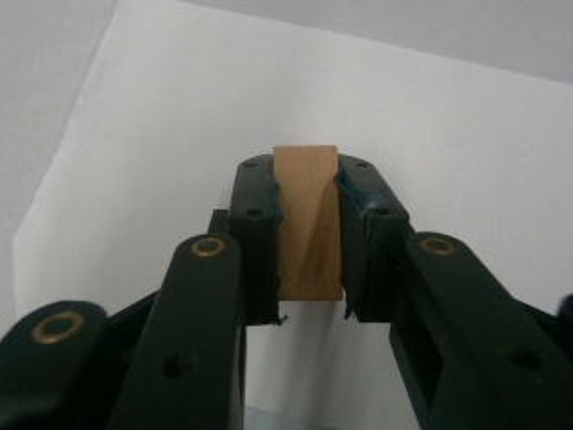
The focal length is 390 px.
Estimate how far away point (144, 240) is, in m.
0.111
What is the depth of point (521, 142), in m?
0.112
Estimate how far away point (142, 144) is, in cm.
11.5
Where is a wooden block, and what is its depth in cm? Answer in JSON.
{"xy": [308, 219], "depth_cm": 9.9}
